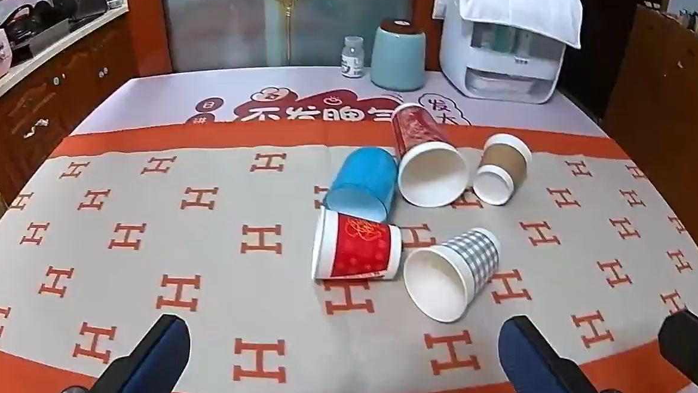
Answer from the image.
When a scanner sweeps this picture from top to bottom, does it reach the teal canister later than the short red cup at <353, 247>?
no
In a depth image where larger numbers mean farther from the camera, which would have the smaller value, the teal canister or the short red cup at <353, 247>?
the short red cup
